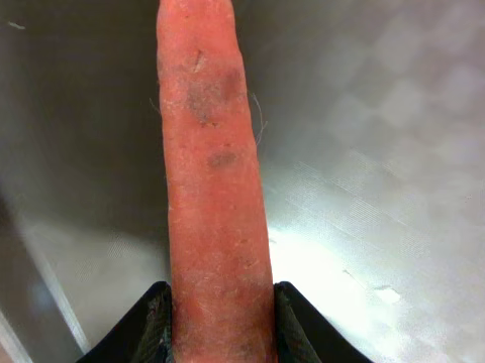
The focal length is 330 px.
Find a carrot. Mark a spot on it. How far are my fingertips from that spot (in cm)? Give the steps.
Where the fingertips would meet: at (219, 297), depth ≈ 9.5 cm
Carrot: at (221, 270), depth ≈ 7.7 cm
Ahead = object depth - fingertip depth = 7.7 - 9.5 = -1.8 cm
Right of the fingertips ≈ 0.1 cm
Down from the fingertips ≈ -1.3 cm
Straight-line distance = sqrt(ahead^2 + right^2 + down^2) = sqrt((-1.8)^2 + 0.1^2 + (-1.3)^2) = 2.2 cm
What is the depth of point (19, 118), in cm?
9.6
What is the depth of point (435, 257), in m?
0.123
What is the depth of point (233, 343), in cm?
7.5
